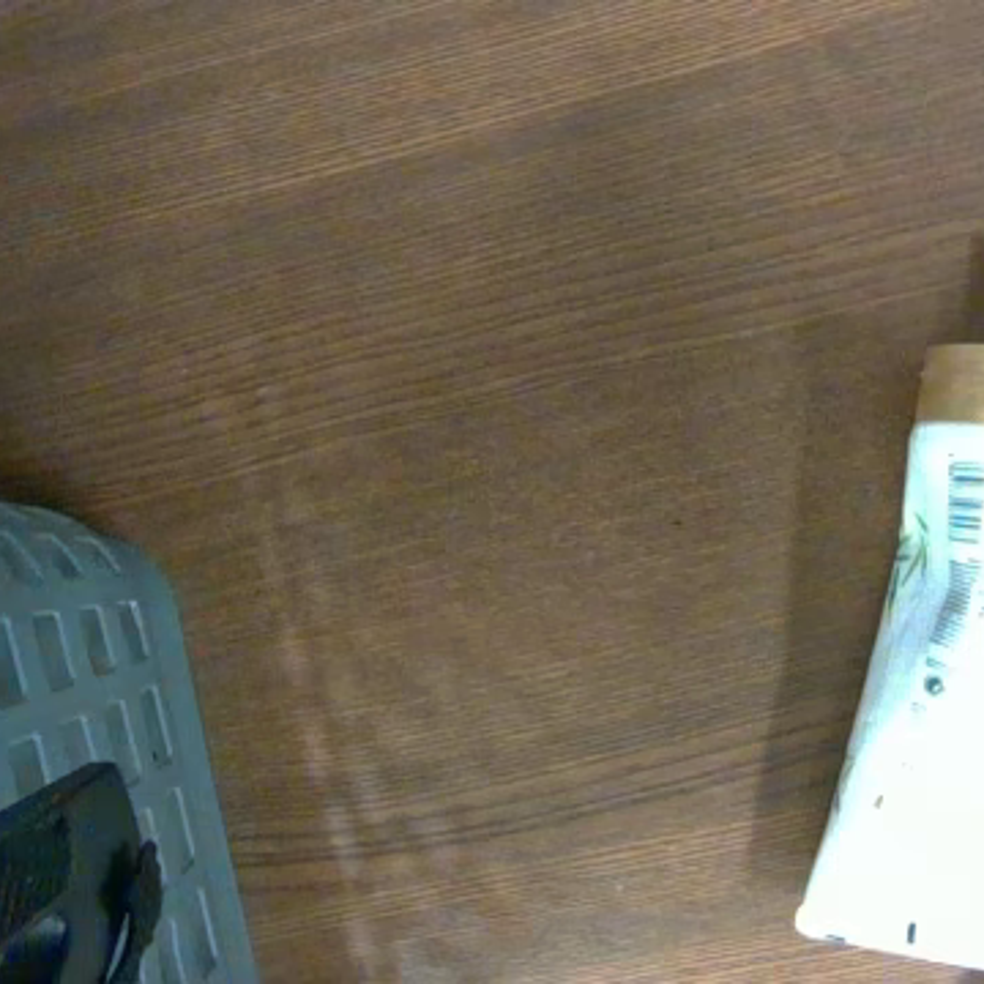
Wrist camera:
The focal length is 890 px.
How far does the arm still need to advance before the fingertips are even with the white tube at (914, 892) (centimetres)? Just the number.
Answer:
14.5
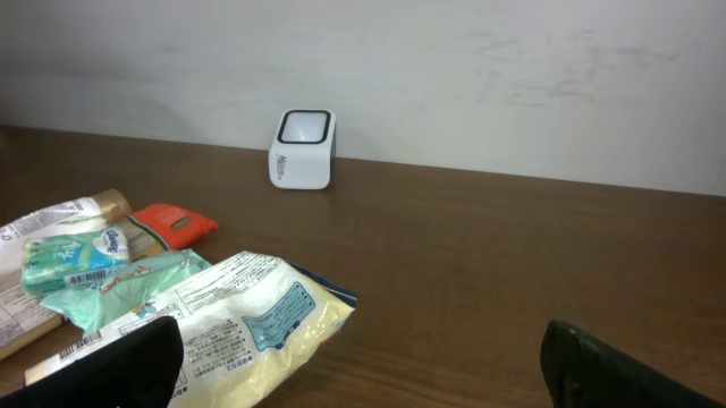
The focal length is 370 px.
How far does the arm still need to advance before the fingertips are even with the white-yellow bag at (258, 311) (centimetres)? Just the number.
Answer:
16.1
